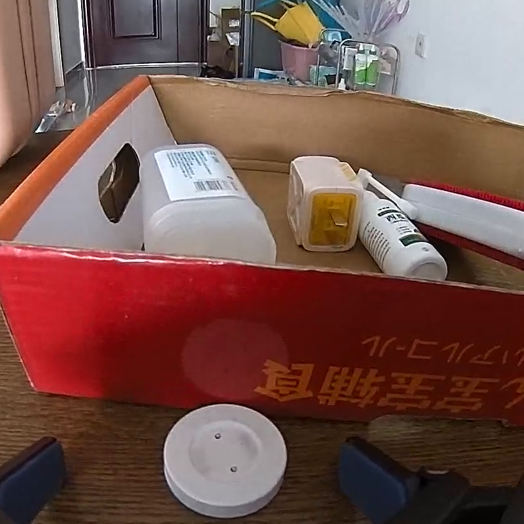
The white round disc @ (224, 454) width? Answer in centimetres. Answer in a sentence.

I'd say 3.9 centimetres.

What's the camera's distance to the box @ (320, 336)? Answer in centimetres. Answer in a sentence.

The depth is 13.7 centimetres.

